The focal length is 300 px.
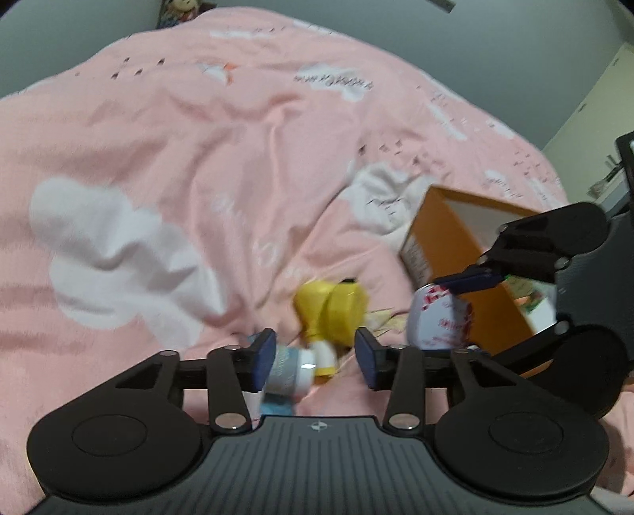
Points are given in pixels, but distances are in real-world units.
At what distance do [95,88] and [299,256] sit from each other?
26.6 centimetres

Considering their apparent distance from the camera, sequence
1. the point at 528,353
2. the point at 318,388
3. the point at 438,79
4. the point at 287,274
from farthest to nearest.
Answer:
the point at 438,79 > the point at 287,274 > the point at 318,388 > the point at 528,353

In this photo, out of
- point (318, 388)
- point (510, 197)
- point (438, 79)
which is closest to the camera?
point (318, 388)

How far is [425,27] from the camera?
1439 millimetres

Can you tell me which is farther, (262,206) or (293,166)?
(293,166)

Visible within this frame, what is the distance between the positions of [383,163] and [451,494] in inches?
16.76

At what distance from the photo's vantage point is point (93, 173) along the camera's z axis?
0.498ft

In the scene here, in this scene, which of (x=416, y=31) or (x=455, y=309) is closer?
(x=455, y=309)

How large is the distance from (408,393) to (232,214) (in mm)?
220

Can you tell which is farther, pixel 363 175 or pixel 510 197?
pixel 510 197

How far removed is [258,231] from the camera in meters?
0.270

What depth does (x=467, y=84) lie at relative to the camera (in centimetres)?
172.5

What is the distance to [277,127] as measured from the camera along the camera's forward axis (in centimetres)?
35.7

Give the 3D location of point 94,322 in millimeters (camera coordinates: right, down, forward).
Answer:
(-124, 32, 127)

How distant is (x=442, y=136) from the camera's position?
0.618 m

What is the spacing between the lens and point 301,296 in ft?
0.843

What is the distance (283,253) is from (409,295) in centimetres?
13.8

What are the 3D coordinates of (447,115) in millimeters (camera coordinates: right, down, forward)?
(416, -479, 799)

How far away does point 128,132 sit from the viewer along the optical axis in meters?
0.188

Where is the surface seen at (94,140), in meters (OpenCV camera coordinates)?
(-0.163, -0.090, 0.155)

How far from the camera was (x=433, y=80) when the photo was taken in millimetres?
1076

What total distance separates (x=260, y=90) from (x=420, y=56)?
1915mm

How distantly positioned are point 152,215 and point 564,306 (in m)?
0.262
